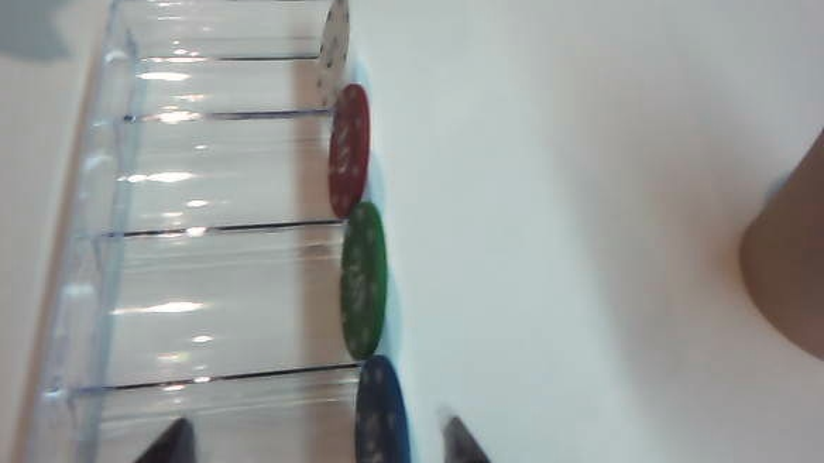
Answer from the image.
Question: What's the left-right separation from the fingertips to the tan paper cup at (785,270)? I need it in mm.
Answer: The arm's lateral step to align the jaws with the tan paper cup at (785,270) is 118 mm right.

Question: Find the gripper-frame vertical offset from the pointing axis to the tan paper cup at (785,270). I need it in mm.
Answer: The TCP, moving up or down in gripper coordinates to center on the tan paper cup at (785,270), needs to go 34 mm down.

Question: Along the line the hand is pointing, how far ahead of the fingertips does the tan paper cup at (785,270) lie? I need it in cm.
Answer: Along the tool axis, the tan paper cup at (785,270) sits beyond the tool tip by 8 cm.

